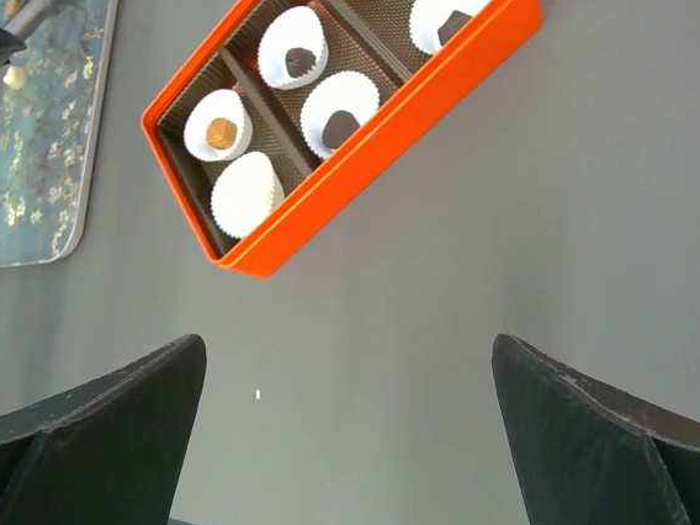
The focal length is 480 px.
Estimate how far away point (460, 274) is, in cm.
35.6
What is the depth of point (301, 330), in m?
0.411
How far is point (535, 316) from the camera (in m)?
0.327
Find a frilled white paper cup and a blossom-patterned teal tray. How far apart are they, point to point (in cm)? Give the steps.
Frilled white paper cup: pixel (221, 102), depth ≈ 46.3 cm
Blossom-patterned teal tray: pixel (32, 133), depth ≈ 66.0 cm
Difference in the image plane ≈ 32.1 cm
Depth difference = 66.0 - 46.3 = 19.7 cm
Straight-line distance = √(difference in the image plane² + depth difference²) = √(32.1² + 19.7²) = 37.7 cm
